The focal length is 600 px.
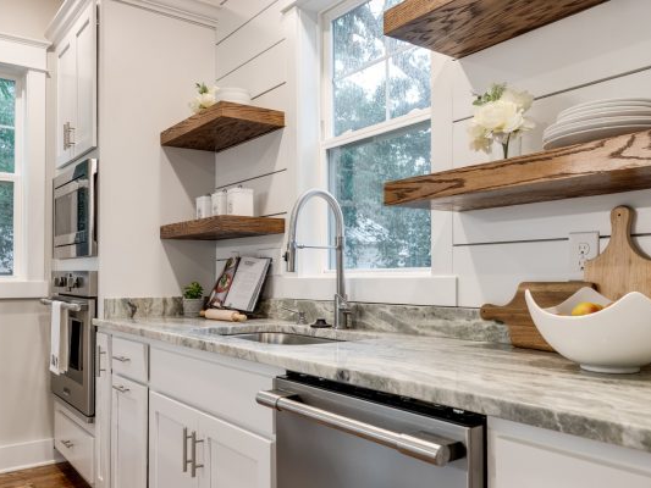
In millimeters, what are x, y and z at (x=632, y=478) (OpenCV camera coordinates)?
(393, 301, 763)

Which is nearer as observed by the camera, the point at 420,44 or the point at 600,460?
the point at 600,460

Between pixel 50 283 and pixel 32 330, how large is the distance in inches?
10.8

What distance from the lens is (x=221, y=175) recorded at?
3.07m

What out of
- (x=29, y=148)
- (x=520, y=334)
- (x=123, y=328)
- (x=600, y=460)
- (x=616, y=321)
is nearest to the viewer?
(x=600, y=460)

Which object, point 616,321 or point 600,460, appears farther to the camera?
point 616,321

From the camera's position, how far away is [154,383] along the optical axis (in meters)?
2.16

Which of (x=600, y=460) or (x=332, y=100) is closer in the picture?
(x=600, y=460)

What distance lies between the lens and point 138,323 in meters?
2.41

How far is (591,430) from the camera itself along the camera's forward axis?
78 cm

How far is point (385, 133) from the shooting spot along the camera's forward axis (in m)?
2.20

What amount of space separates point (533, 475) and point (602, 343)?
0.98ft

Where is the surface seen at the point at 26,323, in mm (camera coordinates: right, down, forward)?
(-1676, 448, 3377)

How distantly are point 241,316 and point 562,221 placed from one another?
56.5 inches

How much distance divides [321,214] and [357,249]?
265 millimetres

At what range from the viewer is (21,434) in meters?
3.34

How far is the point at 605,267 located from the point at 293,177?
1416mm

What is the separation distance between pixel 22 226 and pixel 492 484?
10.6ft

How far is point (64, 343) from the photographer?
2.94 metres

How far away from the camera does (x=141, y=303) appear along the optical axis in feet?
9.32

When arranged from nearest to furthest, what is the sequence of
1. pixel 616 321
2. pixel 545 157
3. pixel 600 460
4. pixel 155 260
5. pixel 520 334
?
pixel 600 460 < pixel 616 321 < pixel 545 157 < pixel 520 334 < pixel 155 260

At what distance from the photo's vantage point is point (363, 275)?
2260 mm

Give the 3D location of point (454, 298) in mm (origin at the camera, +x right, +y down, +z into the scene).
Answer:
(383, 161, 1769)
